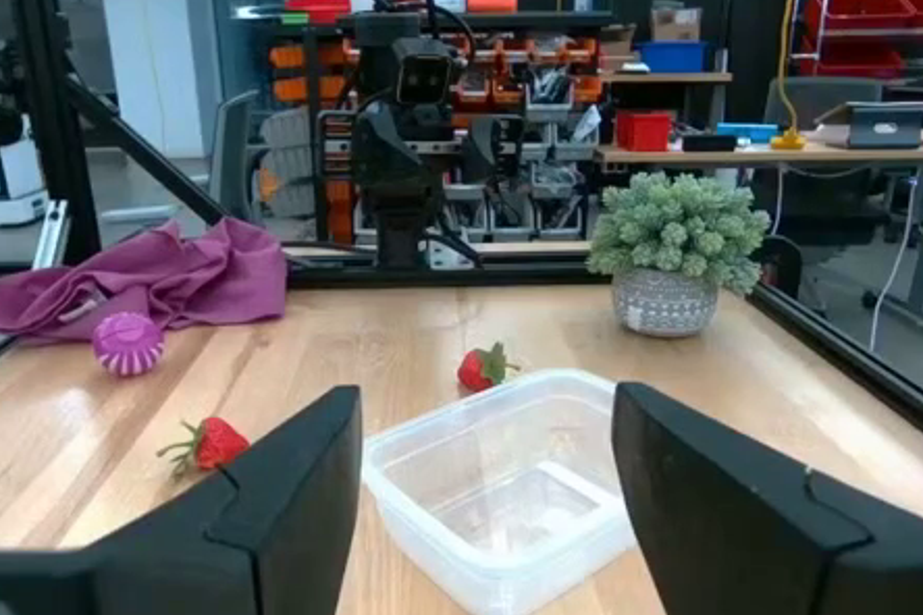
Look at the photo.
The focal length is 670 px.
**In standard image coordinates, is the x value of the strawberry at pixel <217, 445> less than half the image width?
1) yes 2) no**
1

**Would you need to add to the strawberry at pixel <217, 445>'s x-coordinate to reach the centre's x?
1) yes 2) no**
1

